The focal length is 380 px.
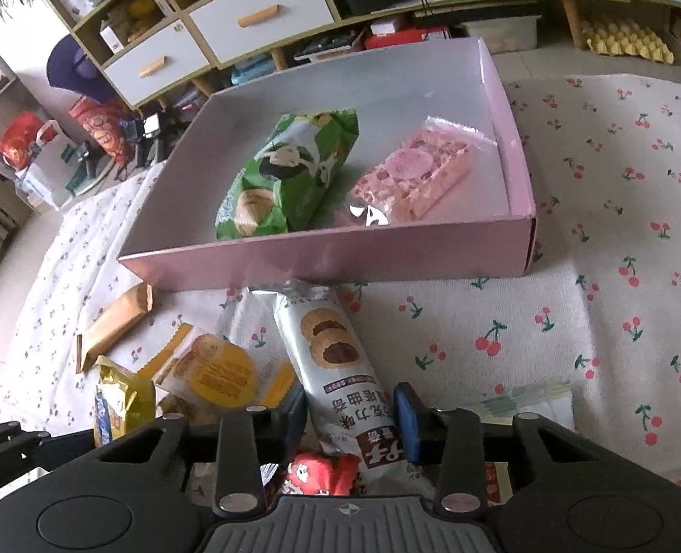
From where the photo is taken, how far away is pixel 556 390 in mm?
140

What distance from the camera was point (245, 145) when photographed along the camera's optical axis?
0.33 m

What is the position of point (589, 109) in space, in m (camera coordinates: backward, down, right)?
(-0.220, -0.129, 0.185)

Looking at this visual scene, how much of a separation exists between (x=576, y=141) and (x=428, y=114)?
0.11 m

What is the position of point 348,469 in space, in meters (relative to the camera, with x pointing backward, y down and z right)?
(-0.105, 0.059, 0.002)

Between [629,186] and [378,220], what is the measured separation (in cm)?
15.9

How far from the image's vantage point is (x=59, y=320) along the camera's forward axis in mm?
314

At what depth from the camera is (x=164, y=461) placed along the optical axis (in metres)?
0.06

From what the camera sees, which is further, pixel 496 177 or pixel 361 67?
pixel 361 67

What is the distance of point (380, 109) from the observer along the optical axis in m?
0.29

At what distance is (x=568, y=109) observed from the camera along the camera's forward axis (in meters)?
0.23

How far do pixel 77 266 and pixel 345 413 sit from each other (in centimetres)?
38.5

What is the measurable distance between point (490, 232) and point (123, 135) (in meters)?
1.52

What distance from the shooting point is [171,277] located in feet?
0.77

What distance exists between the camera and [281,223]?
0.20 metres

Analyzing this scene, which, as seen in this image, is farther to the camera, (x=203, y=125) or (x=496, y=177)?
(x=203, y=125)

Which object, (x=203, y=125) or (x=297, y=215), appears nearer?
(x=297, y=215)

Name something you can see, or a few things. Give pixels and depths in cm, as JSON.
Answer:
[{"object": "red pack", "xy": [319, 473], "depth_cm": 10.5}, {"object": "silver cookie pack", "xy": [329, 352], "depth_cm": 13.2}, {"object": "pink box", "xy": [329, 260], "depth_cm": 19.0}]
